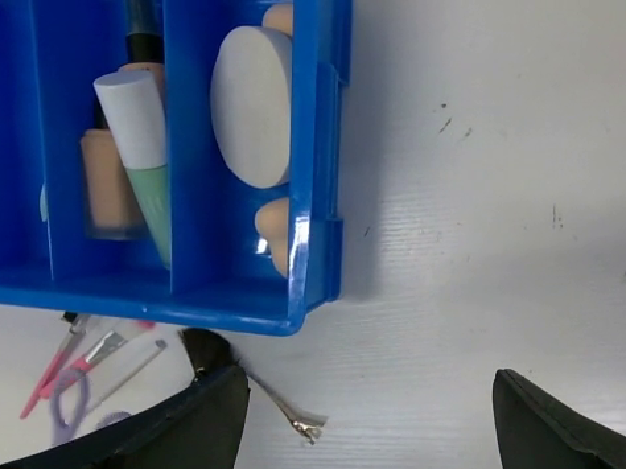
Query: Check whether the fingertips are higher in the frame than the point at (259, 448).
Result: Yes.
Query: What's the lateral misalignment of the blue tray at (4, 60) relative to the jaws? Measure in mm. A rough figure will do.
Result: Left 261 mm.
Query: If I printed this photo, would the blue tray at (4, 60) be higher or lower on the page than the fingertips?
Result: Higher.
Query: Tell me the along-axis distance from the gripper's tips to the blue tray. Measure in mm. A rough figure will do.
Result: 279 mm.
